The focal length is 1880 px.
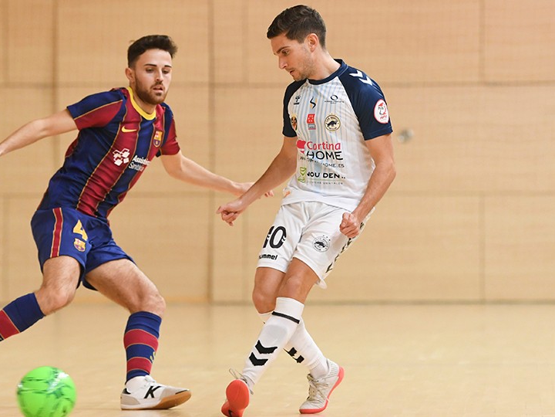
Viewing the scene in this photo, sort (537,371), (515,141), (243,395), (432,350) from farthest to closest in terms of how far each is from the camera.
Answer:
1. (515,141)
2. (432,350)
3. (537,371)
4. (243,395)

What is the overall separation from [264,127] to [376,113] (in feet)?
45.4

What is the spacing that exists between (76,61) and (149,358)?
1370cm

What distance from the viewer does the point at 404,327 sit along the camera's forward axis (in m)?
17.3

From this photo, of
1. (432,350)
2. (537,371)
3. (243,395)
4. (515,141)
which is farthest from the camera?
(515,141)

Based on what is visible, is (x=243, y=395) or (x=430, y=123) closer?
(x=243, y=395)

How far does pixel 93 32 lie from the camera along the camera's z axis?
74.7ft

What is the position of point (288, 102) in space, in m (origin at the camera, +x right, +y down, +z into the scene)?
(0.06, -0.54, 9.53)

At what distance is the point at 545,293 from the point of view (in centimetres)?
2229

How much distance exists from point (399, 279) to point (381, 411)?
13492 mm

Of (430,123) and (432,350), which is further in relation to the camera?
(430,123)

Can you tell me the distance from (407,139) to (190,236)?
288cm

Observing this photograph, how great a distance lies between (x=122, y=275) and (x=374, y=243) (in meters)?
13.1

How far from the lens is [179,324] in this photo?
17756 millimetres

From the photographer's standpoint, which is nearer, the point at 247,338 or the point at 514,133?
the point at 247,338

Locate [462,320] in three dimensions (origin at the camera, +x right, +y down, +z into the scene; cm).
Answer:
(183, 110, 1860)

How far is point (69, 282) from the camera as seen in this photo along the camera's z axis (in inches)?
356

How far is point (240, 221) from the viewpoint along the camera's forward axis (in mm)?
22543

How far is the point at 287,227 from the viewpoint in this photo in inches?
356

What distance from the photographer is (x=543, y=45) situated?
73.5ft

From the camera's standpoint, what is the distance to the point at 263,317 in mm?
9117

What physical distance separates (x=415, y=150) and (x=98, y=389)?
1251cm

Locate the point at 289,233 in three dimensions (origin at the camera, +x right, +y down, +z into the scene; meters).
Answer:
(0.06, 0.12, 9.00)
